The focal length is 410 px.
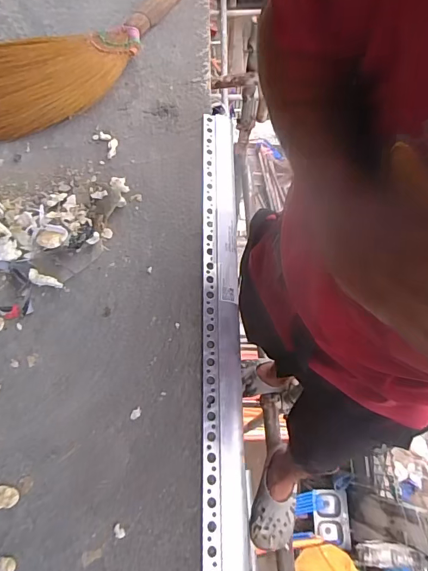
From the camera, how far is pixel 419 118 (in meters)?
0.202

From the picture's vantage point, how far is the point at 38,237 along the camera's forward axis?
49.3 cm

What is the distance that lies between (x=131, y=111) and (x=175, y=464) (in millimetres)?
488

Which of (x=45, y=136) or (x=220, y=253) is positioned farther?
(x=45, y=136)

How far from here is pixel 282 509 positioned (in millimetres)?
1168

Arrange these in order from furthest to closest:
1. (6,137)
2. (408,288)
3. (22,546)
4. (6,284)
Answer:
(6,137) → (6,284) → (22,546) → (408,288)

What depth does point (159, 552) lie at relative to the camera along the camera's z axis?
408mm

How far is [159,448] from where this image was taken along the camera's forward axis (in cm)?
44.3

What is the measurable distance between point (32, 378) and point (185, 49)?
1.830 feet

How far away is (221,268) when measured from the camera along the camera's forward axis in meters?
0.516

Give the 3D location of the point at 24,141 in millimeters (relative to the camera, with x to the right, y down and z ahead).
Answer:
(-281, -213, 580)

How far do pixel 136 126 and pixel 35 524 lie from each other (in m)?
0.511

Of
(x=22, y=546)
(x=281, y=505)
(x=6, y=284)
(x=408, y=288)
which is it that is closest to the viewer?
(x=408, y=288)

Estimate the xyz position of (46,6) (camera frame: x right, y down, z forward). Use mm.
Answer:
(-304, -507, 695)

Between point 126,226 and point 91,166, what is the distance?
4.46 inches

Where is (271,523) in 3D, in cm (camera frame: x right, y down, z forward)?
(14.8, 62.4, 115.0)

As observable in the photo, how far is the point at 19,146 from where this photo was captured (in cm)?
57.9

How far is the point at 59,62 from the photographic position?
62.1cm

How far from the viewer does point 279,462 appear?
1174mm

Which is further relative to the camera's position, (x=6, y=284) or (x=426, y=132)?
(x=6, y=284)

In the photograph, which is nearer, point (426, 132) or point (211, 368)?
point (426, 132)

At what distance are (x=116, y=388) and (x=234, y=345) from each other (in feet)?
0.465

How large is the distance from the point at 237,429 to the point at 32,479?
8.55 inches
